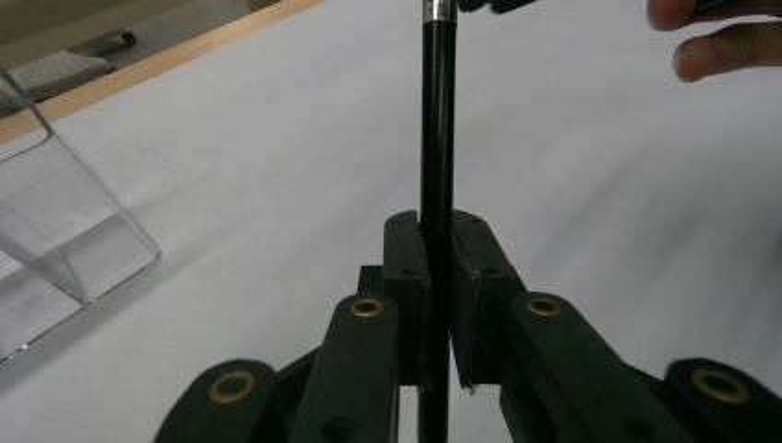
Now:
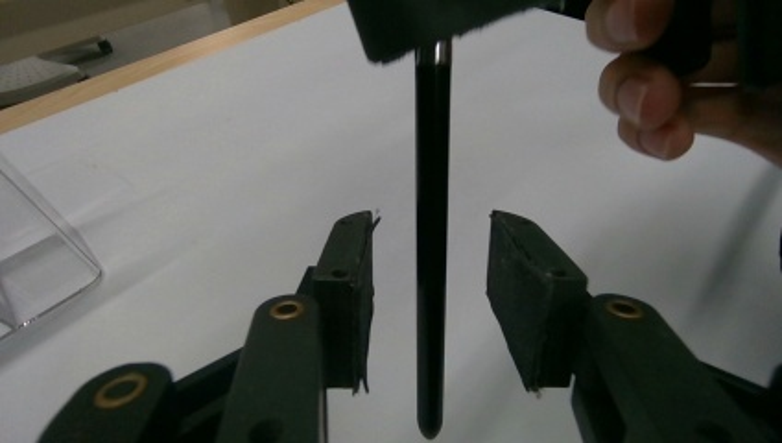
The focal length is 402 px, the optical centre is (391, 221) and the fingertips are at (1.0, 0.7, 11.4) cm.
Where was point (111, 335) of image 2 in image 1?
[173, 312]
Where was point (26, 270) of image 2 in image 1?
[91, 249]
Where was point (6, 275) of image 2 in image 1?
[73, 254]
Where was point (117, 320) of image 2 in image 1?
[177, 298]
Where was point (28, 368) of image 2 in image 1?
[100, 342]
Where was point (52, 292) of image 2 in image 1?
[116, 270]
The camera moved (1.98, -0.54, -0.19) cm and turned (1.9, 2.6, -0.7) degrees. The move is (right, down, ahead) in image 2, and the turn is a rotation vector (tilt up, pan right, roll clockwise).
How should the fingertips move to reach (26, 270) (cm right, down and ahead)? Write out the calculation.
Same point in image 1: (91, 249)
Lens distortion: small
Without the rotation = (91, 249) rotated by (-1.9, -2.6, 0.7) degrees = (60, 260)
Parallax in x = 60 - 26 = 34 px
Pixels from centre = 60 - 391 = -331 px
Depth = (focal length * move right - pixels from centre * move ahead) / parallax = (402 * 1.98 - (-331) * (-0.19)) / 34 = (795.96 - 62.89) / 34 = 733.07 / 34 = 21.6 cm
Right of the camera: about -19.8 cm
Down from the camera: about 2.7 cm
From the fingertips = (right, down, depth) - fingertips = (-19.8, 2.7, 21.6) - (1.0, 0.7, 11.4) = (-20.8, 2.0, 10.2) cm
Would the fingertips close on that exact spot? no
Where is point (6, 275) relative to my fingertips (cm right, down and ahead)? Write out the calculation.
Same point in image 1: (73, 254)
Lens distortion: small
Without the rotation = (73, 254) rotated by (-1.9, -2.6, 0.7) degrees = (41, 265)
Parallax in x = 41 - 6 = 35 px
Pixels from centre = 41 - 391 = -350 px
Depth = (focal length * move right - pixels from centre * move ahead) / parallax = (402 * 1.98 - (-350) * (-0.19)) / 35 = (795.96 - 66.5) / 35 = 729.46 / 35 = 20.8 cm
Right of the camera: about -20.1 cm
Down from the camera: about 2.9 cm
From the fingertips = (right, down, depth) - fingertips = (-20.1, 2.9, 20.8) - (1.0, 0.7, 11.4) = (-21.1, 2.2, 9.4) cm
Would the fingertips close on that exact spot? no
